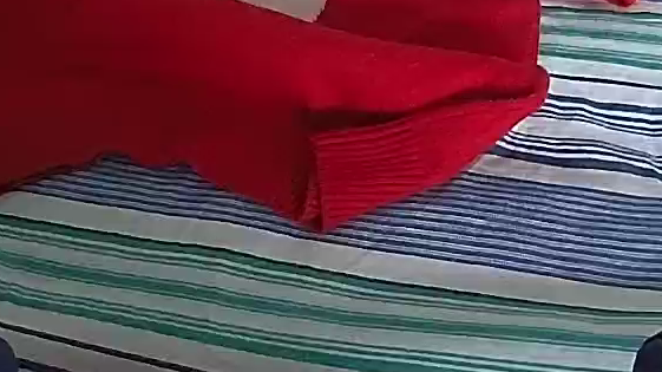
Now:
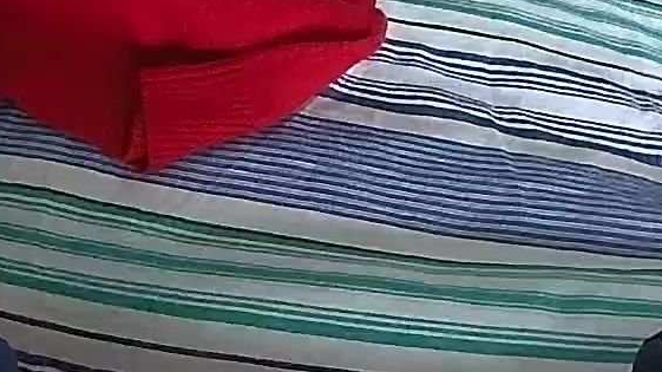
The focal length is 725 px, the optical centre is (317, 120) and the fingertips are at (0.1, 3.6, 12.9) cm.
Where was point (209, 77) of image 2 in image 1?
[379, 139]
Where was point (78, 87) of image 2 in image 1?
[251, 152]
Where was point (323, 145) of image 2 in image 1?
[492, 202]
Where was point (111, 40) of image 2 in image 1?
[282, 106]
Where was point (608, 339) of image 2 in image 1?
out of view
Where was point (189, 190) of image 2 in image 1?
[363, 248]
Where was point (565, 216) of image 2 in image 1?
out of view
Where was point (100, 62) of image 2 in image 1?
[272, 126]
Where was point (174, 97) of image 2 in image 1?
[346, 159]
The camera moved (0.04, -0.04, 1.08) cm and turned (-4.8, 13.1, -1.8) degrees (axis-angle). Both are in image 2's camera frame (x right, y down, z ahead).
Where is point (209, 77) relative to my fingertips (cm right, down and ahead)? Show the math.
In image 1: (379, 139)
Lens distortion: small
Without the rotation = (379, 139) rotated by (4.8, -13.1, 1.8) degrees = (213, 77)
Shift in x = 213 - 209 = 4 px, too small to triangulate
Depth by eye ≈ 32.4 cm
Right of the camera = (x - centre x) * depth / focal length = (209 - 317) * 32.4 / 725 = -4.8 cm
Down from the camera = (y - centre y) * depth / focal length = (77 - 120) * 32.4 / 725 = -1.9 cm
From the fingertips = (right, down, depth) - fingertips = (-4.8, -1.9, 32.4) - (0.1, 3.6, 12.9) = (-4.9, -5.5, 19.5) cm
Between the fingers? no
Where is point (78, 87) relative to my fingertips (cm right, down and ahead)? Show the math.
In image 1: (251, 152)
Lens distortion: small
Without the rotation = (251, 152) rotated by (4.8, -13.1, 1.8) degrees = (77, 86)
Shift in x = 77 - 78 = -1 px, too small to triangulate
Depth by eye ≈ 33.3 cm
Right of the camera ≈ -11.4 cm
Down from the camera ≈ -1.6 cm
From the fingertips = (right, down, depth) - fingertips = (-11.4, -1.6, 33.3) - (0.1, 3.6, 12.9) = (-11.5, -5.2, 20.4) cm
Between the fingers? no
